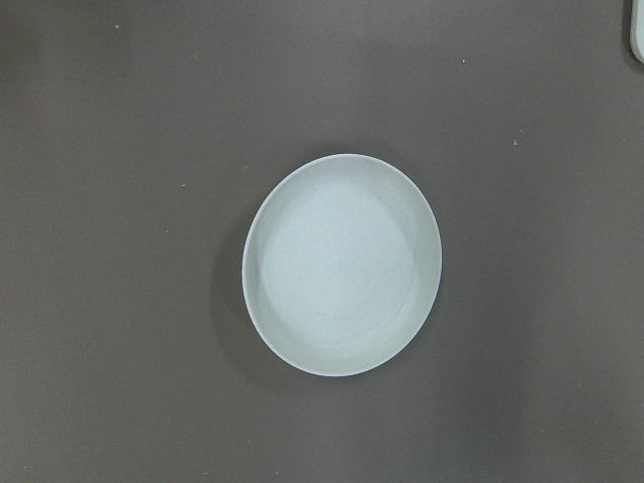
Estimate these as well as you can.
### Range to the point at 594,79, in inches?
~22.2in.

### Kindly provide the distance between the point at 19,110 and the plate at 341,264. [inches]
~11.1in.

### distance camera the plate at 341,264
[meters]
~0.442m.

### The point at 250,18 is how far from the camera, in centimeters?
~39.2cm.

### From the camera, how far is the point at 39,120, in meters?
~0.335m.

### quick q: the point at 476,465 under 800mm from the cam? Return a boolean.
True

